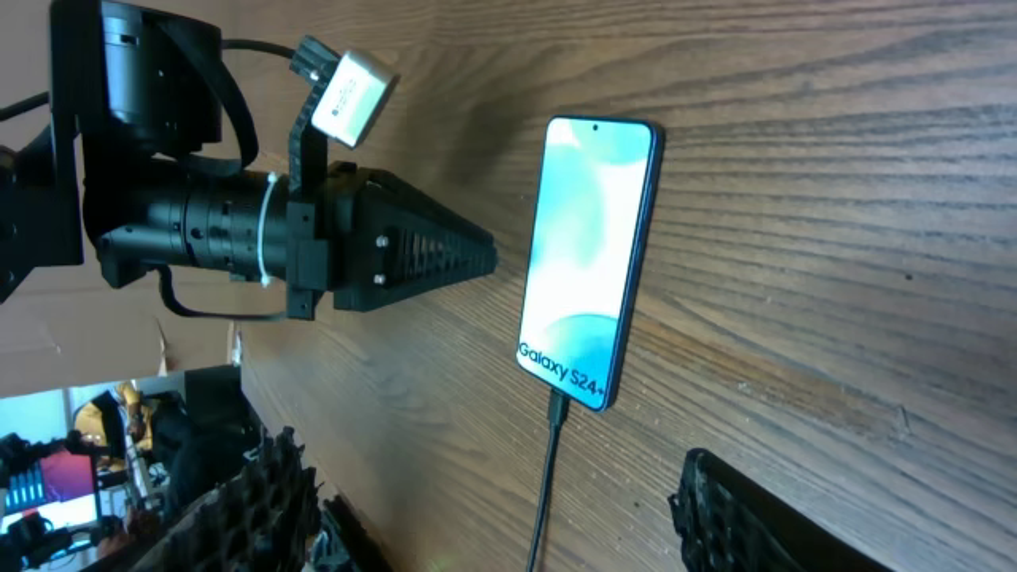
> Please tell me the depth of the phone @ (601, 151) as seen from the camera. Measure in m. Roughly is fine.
0.27 m
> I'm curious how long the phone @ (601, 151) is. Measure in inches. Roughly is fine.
6 in
